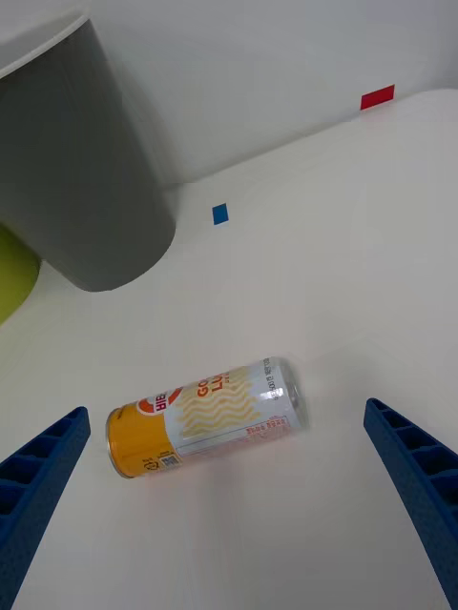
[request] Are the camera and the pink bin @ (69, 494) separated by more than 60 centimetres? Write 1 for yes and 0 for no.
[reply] Not found.
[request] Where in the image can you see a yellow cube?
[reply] Not in this picture.
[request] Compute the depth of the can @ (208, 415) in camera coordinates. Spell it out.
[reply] Twenty-five centimetres.
